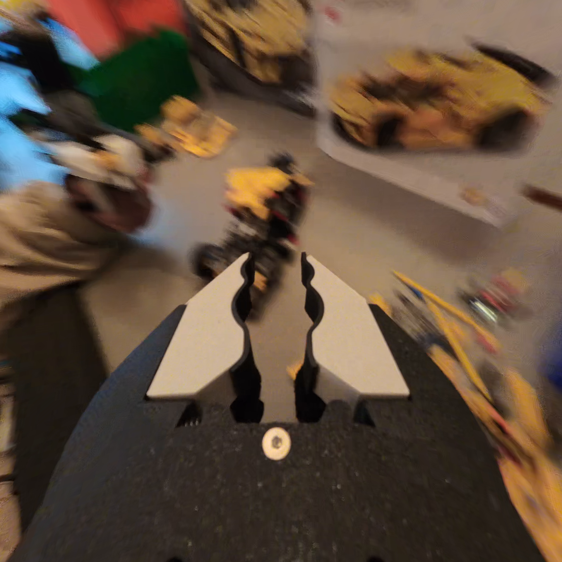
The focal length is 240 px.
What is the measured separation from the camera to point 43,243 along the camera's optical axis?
0.314 metres

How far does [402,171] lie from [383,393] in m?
0.333

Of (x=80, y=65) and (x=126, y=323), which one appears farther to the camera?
(x=80, y=65)

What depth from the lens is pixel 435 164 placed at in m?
0.280

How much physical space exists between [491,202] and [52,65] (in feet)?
1.555

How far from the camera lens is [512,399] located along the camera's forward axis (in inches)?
7.57

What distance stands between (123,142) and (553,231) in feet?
1.525

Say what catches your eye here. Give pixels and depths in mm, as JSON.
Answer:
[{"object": "green bin", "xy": [137, 76], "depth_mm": 504}, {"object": "orange case", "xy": [115, 18], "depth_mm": 581}]

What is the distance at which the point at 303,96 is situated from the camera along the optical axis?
442 millimetres

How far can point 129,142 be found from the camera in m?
0.243

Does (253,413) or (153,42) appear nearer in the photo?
(253,413)

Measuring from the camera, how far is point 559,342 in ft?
0.664

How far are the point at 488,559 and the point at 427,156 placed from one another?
34.0 cm

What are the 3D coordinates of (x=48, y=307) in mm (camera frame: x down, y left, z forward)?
(37, 323, 327)

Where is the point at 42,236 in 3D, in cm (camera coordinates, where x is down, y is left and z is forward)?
(-5.8, 31.3, 31.0)

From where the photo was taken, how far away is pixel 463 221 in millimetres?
281

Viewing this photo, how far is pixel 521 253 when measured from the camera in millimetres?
249

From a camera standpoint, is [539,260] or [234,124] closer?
[539,260]
